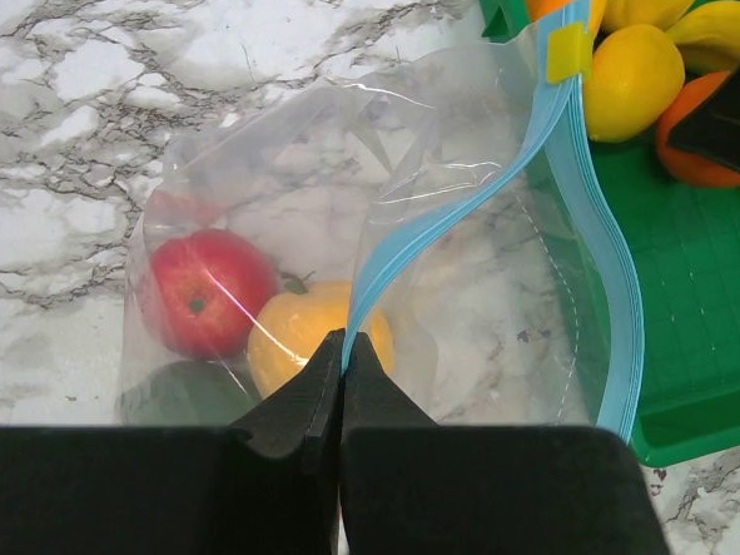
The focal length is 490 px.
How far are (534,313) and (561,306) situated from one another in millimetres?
22

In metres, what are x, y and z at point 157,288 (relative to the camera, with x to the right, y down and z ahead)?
(-0.114, 0.006, 0.263)

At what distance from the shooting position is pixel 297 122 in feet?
1.141

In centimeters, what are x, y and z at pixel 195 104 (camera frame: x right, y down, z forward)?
(-12.1, -12.0, 34.0)

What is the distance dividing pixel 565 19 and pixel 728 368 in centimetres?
33.9

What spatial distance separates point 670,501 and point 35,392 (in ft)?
1.399

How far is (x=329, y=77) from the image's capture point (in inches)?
14.07

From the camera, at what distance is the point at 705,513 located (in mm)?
341

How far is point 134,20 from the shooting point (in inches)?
13.57

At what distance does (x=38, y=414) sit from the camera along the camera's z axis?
295 millimetres

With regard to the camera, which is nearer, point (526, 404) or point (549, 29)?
point (549, 29)

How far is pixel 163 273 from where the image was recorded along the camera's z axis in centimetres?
26.1

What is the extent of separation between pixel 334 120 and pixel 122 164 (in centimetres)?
14.8

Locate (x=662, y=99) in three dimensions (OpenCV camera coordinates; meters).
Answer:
(0.194, -0.117, 0.321)

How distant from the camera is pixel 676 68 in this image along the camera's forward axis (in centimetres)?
32.3

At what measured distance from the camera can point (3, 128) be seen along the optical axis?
320 millimetres

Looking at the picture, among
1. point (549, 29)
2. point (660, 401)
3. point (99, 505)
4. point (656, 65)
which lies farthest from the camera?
point (660, 401)

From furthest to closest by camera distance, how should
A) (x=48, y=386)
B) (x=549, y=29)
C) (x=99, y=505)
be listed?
(x=48, y=386) → (x=549, y=29) → (x=99, y=505)

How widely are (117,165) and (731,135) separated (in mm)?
381

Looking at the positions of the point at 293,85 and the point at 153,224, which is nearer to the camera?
the point at 153,224

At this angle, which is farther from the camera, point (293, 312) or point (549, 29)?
point (293, 312)

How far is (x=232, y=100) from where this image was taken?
1.130 ft

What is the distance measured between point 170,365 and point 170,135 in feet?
0.512
